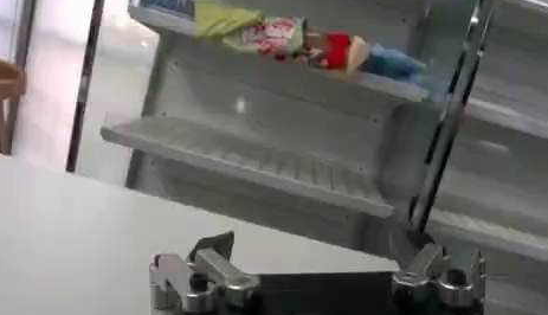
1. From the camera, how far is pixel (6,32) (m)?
1.807 m from the camera.
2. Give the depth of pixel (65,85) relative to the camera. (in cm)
180.8 cm.
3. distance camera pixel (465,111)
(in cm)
Roughly 103.5 cm from the viewpoint.
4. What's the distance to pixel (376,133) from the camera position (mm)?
I'd estimate 1470 mm.
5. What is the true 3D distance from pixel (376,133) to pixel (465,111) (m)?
About 0.456 m.
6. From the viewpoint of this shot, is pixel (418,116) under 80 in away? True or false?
True.
